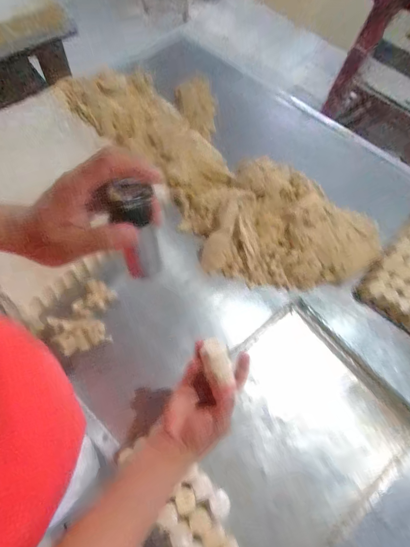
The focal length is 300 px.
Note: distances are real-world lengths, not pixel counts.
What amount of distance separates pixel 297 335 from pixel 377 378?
0.174 metres

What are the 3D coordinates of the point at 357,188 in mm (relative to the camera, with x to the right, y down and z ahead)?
(463, -249, 976)

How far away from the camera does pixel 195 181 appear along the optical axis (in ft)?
2.502

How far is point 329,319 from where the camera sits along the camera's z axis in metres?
0.640

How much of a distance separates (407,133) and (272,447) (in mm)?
1826

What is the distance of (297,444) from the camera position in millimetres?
513

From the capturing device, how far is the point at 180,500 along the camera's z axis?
0.422m

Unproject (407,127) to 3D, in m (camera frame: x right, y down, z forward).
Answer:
(1.039, -0.735, 1.699)

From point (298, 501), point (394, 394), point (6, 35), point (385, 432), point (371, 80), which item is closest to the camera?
point (298, 501)

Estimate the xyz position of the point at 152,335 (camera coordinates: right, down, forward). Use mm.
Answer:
(-111, 133, 611)

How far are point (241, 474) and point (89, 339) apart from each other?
38.3 cm

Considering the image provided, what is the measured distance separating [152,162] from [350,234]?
0.498m

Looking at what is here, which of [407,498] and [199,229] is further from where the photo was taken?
[199,229]

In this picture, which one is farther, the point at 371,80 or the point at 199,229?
the point at 371,80

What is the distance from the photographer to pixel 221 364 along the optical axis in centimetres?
37.6

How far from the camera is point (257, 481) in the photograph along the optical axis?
494mm

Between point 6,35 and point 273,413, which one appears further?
point 6,35

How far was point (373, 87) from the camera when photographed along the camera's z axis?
1.708m

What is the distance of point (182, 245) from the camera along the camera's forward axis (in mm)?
679

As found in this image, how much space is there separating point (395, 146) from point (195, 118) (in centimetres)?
136.9

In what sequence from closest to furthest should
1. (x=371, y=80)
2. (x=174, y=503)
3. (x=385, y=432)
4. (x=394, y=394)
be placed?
1. (x=174, y=503)
2. (x=385, y=432)
3. (x=394, y=394)
4. (x=371, y=80)

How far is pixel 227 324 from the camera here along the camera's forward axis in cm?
62.4

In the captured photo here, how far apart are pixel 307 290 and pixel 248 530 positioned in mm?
463
